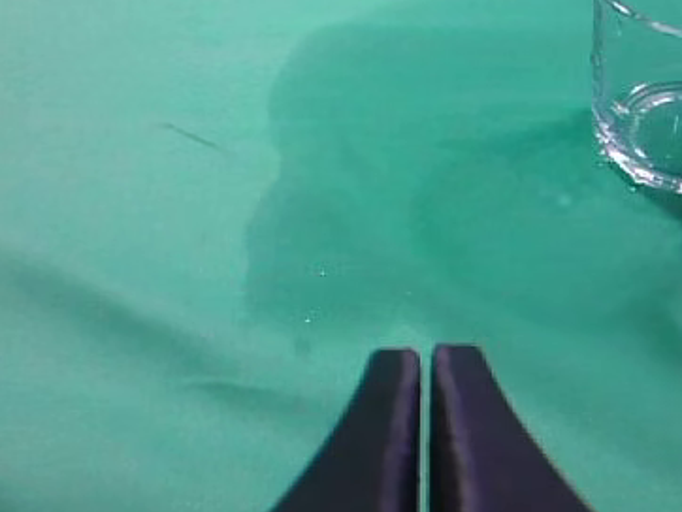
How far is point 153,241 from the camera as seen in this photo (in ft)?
1.093

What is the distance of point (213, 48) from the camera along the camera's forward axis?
421 mm

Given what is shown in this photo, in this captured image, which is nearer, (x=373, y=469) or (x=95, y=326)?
(x=373, y=469)

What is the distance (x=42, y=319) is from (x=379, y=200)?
0.395 ft

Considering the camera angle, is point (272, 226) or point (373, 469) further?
point (272, 226)

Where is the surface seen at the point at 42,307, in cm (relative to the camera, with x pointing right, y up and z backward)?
(-9.7, -1.6, -31.5)

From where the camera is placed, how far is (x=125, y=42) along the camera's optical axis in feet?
1.407

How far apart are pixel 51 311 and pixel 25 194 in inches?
2.49

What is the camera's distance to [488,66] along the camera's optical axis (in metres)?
0.394

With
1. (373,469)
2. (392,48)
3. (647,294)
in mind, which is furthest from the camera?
(392,48)

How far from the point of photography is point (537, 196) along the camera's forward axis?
33.3cm

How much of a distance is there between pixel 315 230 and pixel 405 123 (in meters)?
0.070

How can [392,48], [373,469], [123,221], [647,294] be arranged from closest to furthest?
[373,469], [647,294], [123,221], [392,48]

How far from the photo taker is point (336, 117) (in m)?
0.377

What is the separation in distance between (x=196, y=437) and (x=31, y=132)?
17.2 cm

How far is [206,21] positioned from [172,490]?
24.7 centimetres

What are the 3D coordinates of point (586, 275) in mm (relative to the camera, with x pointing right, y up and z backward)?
(81, -7, -303)

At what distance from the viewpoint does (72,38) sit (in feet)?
1.420

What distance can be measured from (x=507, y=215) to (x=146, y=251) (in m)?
0.128

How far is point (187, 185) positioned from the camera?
35.5cm

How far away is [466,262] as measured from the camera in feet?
1.029

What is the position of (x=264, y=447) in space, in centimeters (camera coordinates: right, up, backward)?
(-2.1, -5.3, -27.0)
